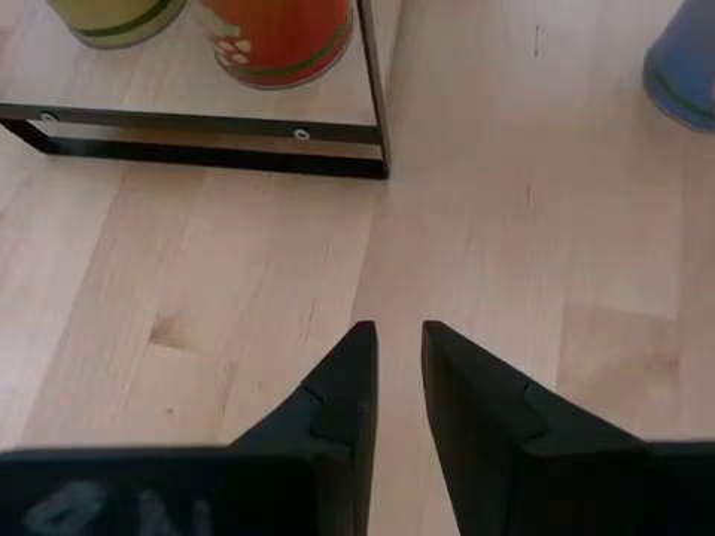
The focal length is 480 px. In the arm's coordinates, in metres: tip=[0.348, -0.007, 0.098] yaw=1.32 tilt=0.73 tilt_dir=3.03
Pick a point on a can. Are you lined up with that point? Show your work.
Can: pixel (279, 39)
Going straight down, the gripper lands at: (412, 396)
Offset right in the picture ≈ -0.047 m
Offset up in the picture ≈ 0.129 m
Picture right, in the arm's axes = (cos(yaw), sin(yaw)) = (cos(1.32), sin(1.32)) = (0.248, 0.969)
Picture up, in the arm's axes = (-sin(yaw), cos(yaw)) = (-0.969, 0.248)
Move = offset right · picture right + offset up · picture up = -0.047 · (0.248, 0.969) + 0.129 · (-0.969, 0.248) = (-0.137, -0.014) m
Goal = tip + move = (0.348, -0.007) + (-0.137, -0.014) = (0.211, -0.021) m
Distance to move = √((-0.137)² + (-0.014)²) = 0.138 m
Lined up (within 0.02 m)? 0.138 ≥ 0.02, so no
